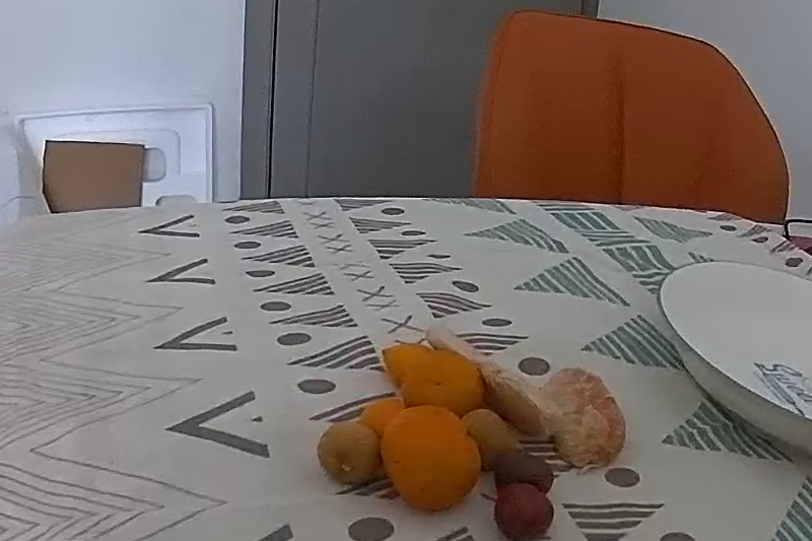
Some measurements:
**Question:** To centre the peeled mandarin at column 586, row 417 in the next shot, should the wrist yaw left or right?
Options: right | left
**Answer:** right

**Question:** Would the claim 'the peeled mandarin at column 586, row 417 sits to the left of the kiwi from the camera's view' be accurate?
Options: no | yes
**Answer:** no

